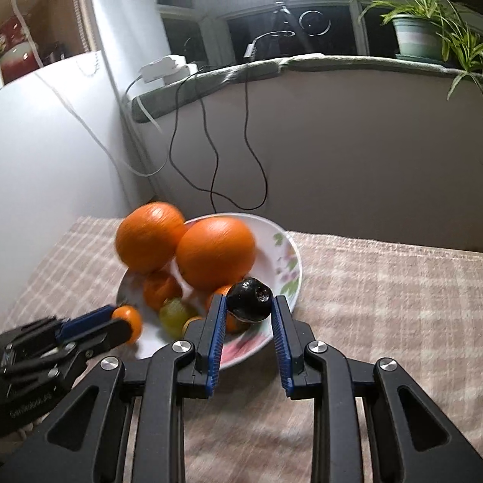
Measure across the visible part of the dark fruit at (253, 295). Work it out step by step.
Actual size ~ 2.3 cm
Opposite edges: (238, 318), (262, 283)
Size in the image = sqrt((262 - 238)**2 + (318 - 283)**2) = 42 px
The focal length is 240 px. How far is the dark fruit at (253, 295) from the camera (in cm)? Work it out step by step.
Distance from the camera = focal length * actual size / size in the image = 240 * 2.3 / 42 = 13.1 cm
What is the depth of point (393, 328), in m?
0.16
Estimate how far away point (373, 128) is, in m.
0.38
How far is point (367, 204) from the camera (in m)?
0.50
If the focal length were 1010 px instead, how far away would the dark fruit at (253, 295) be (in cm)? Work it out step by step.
Distance from the camera = focal length * actual size / size in the image = 1010 * 2.3 / 42 = 55.3 cm
